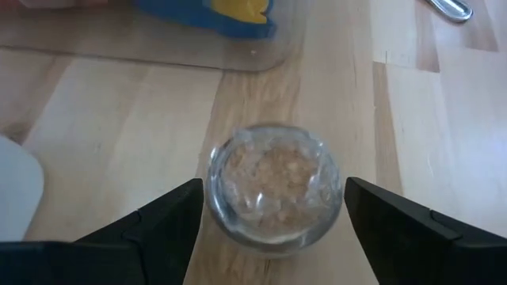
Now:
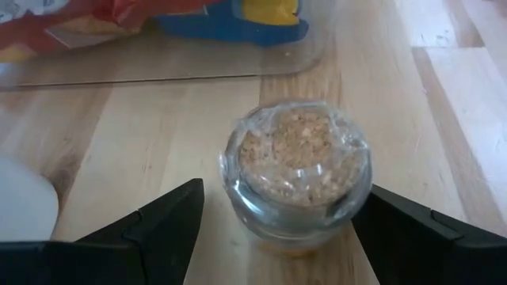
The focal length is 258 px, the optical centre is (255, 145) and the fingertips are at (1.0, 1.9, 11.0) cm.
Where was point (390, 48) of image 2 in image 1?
[353, 60]
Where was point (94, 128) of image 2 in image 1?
[48, 98]
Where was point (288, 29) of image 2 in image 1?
[255, 27]
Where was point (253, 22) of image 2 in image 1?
[221, 14]
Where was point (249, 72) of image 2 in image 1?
[212, 64]
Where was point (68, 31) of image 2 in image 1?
out of view
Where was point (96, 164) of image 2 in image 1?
[46, 135]
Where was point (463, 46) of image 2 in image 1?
[419, 68]
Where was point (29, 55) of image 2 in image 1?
out of view
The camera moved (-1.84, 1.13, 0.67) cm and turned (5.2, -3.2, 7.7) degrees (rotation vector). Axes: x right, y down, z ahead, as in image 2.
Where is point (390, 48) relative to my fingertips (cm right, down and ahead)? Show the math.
In image 1: (353, 60)
Lens distortion: small
Without the rotation = (353, 60) rotated by (-5.2, 3.2, -7.7) degrees = (356, 71)
Parallax in x = 356 - 390 = -34 px
Pixels from centre = 356 - 255 = 101 px
Depth = (focal length * move right - pixels from centre * move ahead) / parallax = (258 * (-1.84) - 101 * 0.67) / (-34) = (-474.72 - 67.67) / (-34) = -542.39 / (-34) = 16.0 cm
Right of the camera ≈ 8.5 cm
Down from the camera ≈ -6.1 cm
Offset = (right, down, depth) - fingertips = (8.5, -6.1, 16.0) - (1.0, 1.9, 11.0) = (7.5, -8.0, 5.0) cm
Is that point where the fingertips would close? no
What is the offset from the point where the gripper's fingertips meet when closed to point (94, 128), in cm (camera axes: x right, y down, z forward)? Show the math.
In image 1: (48, 98)
Lens distortion: small
Without the rotation = (48, 98) rotated by (-5.2, 3.2, -7.7) degrees = (69, 149)
Parallax in x = 69 - 94 = -25 px
Pixels from centre = 69 - 255 = -186 px
Depth = (focal length * move right - pixels from centre * move ahead) / parallax = (258 * (-1.84) - (-186) * 0.67) / (-25) = (-474.72 - (-124.62)) / (-25) = -350.1 / (-25) = 14.0 cm
Right of the camera = (x - centre x) * depth / focal length = (94 - 255) * 14.0 / 258 = -8.7 cm
Down from the camera = (y - centre y) * depth / focal length = (128 - 145) * 14.0 / 258 = -0.9 cm
Offset = (right, down, depth) - fingertips = (-8.7, -0.9, 14.0) - (1.0, 1.9, 11.0) = (-9.7, -2.8, 3.0) cm
Is that point where the fingertips would close? no
